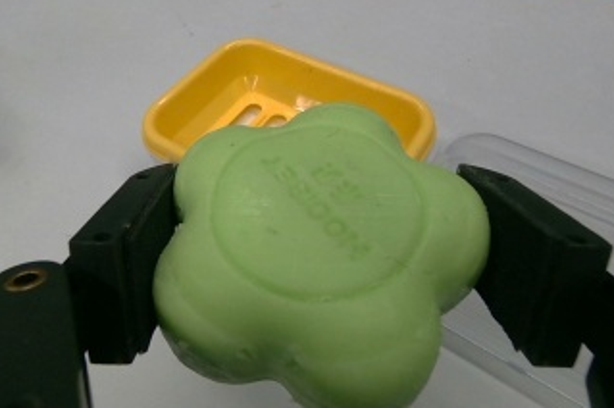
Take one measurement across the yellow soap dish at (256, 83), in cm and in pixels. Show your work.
Real span ≈ 13.2 cm
Edge pixels: (158, 100), (420, 98)
Span in pixels = sqrt((420 - 158)^2 + (100 - 98)^2) = 262 px
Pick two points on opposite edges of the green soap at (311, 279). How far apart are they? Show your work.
Real span ≈ 5.5 cm
Edge pixels: (281, 384), (363, 107)
Span in pixels = sqrt((363 - 281)^2 + (384 - 107)^2) = 289 px
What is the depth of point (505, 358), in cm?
16.4
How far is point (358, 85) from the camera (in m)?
0.216
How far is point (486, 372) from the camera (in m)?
0.163
